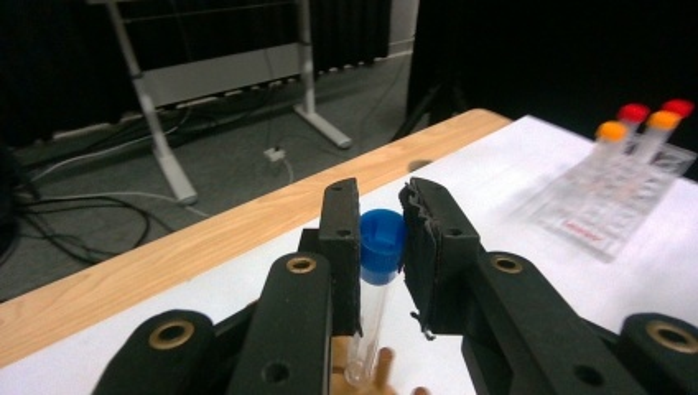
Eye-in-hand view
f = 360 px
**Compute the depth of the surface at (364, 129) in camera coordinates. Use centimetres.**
184.9 cm.

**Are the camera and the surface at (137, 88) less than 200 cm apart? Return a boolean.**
True

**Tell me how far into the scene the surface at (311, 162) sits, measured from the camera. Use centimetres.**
160.9 cm.

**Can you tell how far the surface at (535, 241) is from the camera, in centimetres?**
39.6 cm.

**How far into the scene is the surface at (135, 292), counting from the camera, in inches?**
14.1 in.

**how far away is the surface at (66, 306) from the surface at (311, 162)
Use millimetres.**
1299 mm.

